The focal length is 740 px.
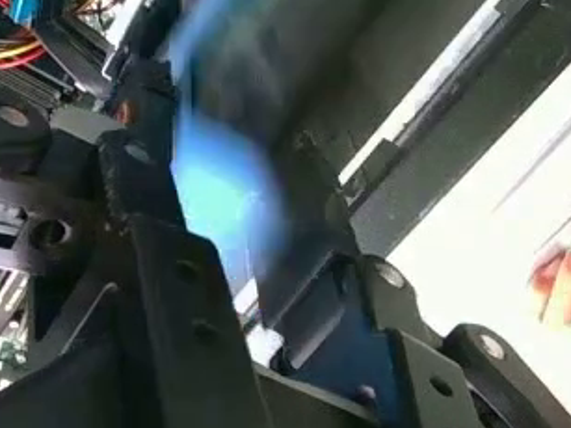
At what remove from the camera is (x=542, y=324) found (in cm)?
45.9

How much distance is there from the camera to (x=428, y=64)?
207mm

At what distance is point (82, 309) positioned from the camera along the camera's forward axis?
0.324 ft

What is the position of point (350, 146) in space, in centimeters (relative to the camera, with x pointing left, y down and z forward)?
(-1.8, -2.0, 21.9)

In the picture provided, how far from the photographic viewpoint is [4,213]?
97 millimetres

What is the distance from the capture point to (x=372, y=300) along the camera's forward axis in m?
0.115

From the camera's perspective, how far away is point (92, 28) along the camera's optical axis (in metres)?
0.280

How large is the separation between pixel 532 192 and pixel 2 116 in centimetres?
37.9

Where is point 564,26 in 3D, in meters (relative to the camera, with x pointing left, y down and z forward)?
(-0.069, -0.047, 0.195)

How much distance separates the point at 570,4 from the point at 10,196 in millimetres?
152

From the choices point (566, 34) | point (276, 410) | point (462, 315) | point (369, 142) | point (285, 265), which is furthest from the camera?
point (462, 315)

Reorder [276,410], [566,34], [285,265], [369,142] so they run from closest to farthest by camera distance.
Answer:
[276,410] → [285,265] → [566,34] → [369,142]

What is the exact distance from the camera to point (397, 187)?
21.8cm

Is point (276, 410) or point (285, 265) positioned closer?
point (276, 410)

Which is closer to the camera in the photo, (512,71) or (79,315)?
(79,315)

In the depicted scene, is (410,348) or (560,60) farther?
(560,60)

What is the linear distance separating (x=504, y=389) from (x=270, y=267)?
42 millimetres

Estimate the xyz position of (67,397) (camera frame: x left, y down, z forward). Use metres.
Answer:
(0.021, 0.018, 0.071)

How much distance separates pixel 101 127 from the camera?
0.122 m

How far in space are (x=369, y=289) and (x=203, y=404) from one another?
0.167ft

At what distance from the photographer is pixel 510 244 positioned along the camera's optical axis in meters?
0.457

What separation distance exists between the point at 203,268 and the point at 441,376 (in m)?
0.033

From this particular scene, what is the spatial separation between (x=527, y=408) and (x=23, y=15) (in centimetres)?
12.6
